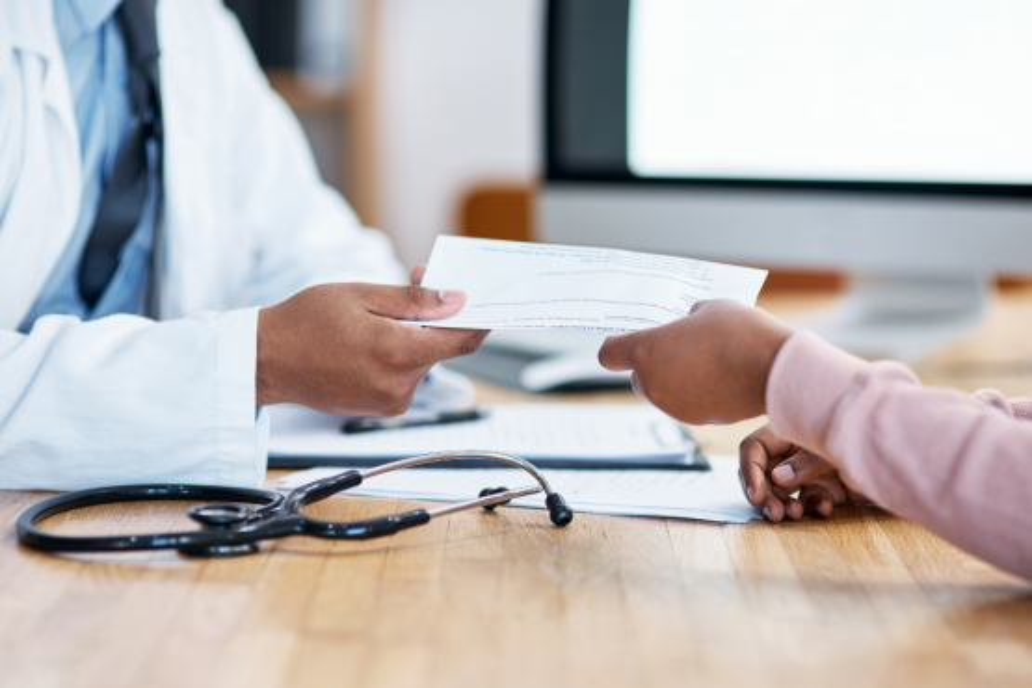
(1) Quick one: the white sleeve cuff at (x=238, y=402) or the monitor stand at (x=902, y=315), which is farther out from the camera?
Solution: the monitor stand
